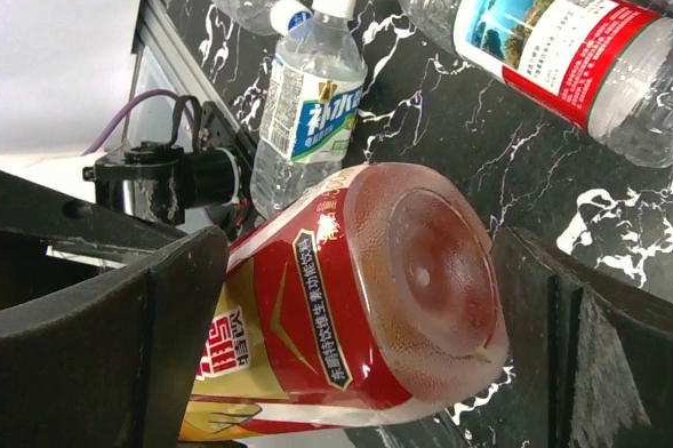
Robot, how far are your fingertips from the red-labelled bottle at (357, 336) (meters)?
0.039 m
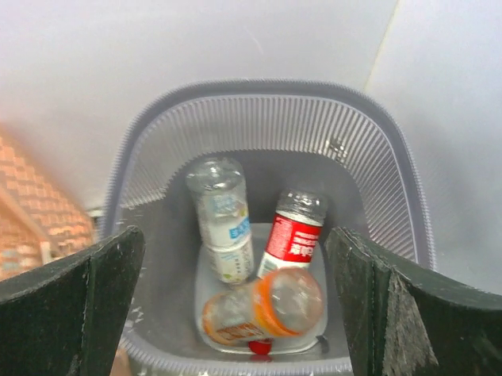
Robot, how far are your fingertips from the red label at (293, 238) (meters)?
0.288 m
